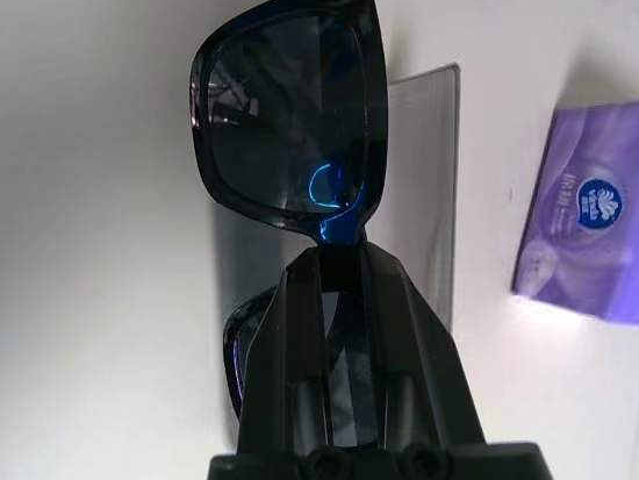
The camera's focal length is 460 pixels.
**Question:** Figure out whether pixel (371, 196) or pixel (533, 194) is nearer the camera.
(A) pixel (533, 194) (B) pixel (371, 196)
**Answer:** (B) pixel (371, 196)

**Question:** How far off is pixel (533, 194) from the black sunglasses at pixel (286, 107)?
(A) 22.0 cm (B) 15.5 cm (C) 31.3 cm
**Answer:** (A) 22.0 cm

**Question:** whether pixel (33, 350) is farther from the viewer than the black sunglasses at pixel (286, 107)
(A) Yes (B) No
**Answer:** (A) Yes

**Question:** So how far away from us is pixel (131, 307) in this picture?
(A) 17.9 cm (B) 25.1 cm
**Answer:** (A) 17.9 cm

